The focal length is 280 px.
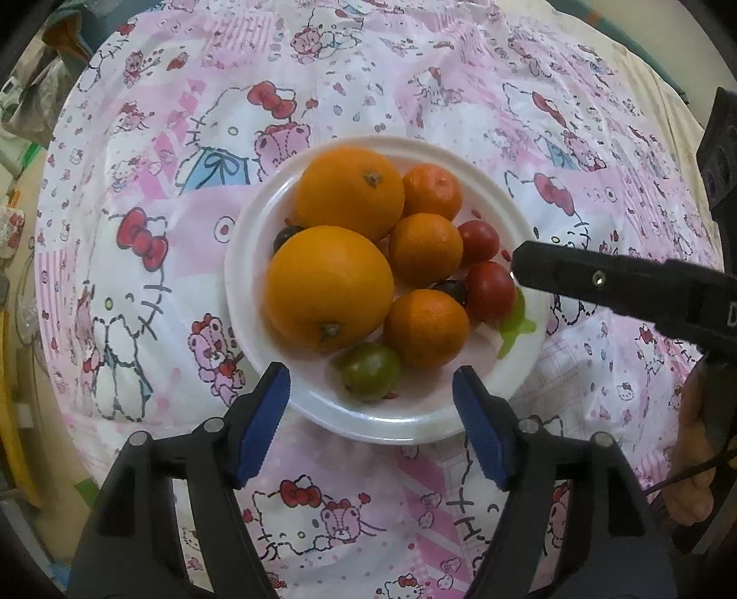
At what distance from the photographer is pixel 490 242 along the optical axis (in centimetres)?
16.7

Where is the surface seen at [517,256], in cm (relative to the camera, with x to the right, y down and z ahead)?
(5.9, -1.6, 10.3)

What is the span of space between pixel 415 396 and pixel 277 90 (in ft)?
0.878

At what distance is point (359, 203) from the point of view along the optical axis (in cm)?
13.8

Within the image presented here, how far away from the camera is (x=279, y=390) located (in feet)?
0.327

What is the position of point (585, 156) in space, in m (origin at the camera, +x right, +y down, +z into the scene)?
(0.248, -0.161, 0.227)

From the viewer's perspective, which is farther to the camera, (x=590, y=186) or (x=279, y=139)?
(x=590, y=186)

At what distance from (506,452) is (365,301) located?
0.080m

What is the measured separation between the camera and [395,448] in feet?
0.476

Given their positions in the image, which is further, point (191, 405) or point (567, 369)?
point (567, 369)

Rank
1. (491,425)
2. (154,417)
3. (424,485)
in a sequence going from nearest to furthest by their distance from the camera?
(491,425) < (154,417) < (424,485)

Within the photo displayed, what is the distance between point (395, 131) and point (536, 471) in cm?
22.8

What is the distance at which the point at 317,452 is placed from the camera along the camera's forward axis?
0.138 m

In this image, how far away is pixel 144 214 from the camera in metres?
0.138

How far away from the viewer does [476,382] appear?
9.5 cm

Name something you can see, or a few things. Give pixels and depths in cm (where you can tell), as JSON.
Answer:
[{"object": "white plate", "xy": [258, 369]}, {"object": "green fruit", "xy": [371, 372], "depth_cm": 13.3}, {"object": "red tomato", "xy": [491, 290], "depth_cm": 15.6}, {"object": "pink Hello Kitty tablecloth", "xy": [152, 258], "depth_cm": 13.6}]

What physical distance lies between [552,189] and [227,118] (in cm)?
28.6

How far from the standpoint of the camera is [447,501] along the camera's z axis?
14.0 centimetres
